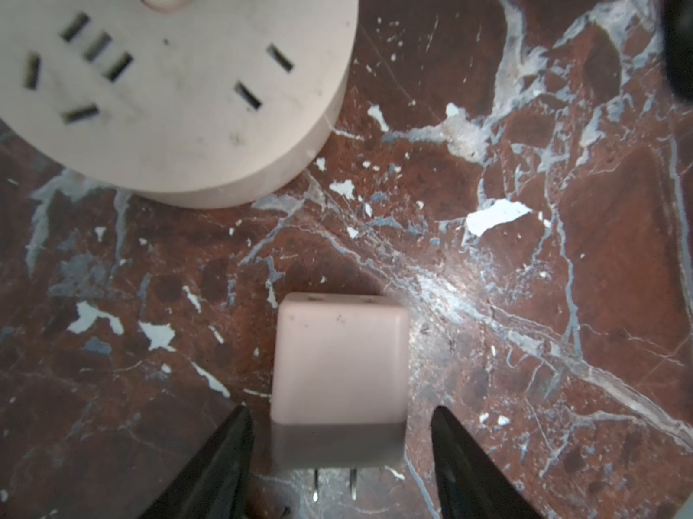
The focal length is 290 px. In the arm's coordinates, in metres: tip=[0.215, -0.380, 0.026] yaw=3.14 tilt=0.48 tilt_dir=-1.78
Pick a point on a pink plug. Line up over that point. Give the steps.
Pink plug: pixel (337, 359)
Spot straight below the gripper: (341, 426)
Gap right in the picture ~ -0.002 m
Gap up in the picture ~ 0.023 m
Picture right, in the arm's axes = (cos(yaw), sin(yaw)) = (cos(3.14), sin(3.14)) = (-1.000, 0.002)
Picture up, in the arm's axes = (-sin(yaw), cos(yaw)) = (-0.002, -1.000)
Move = gap right * picture right + gap up * picture up = -0.002 * (-1.000, 0.002) + 0.023 * (-0.002, -1.000) = (0.002, -0.023) m
Target = tip + move = (0.215, -0.380) + (0.002, -0.023) = (0.217, -0.403) m
Length of the move = sqrt(0.002**2 + (-0.023)**2) = 0.023 m
Lined up already (within 0.02 m)? 0.023 >= 0.02, so no
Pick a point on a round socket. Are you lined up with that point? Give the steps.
Round socket: pixel (182, 135)
Spot straight below the gripper: (341, 426)
Gap right in the picture ~ -0.042 m
Gap up in the picture ~ 0.080 m
Picture right, in the arm's axes = (cos(yaw), sin(yaw)) = (cos(3.14), sin(3.14)) = (-1.000, 0.002)
Picture up, in the arm's axes = (-sin(yaw), cos(yaw)) = (-0.002, -1.000)
Move = gap right * picture right + gap up * picture up = -0.042 * (-1.000, 0.002) + 0.080 * (-0.002, -1.000) = (0.042, -0.080) m
Target = tip + move = (0.215, -0.380) + (0.042, -0.080) = (0.257, -0.460) m
Length of the move = sqrt(0.042**2 + (-0.080)**2) = 0.090 m
Lined up (within 0.02 m)? 0.090 >= 0.02, so no
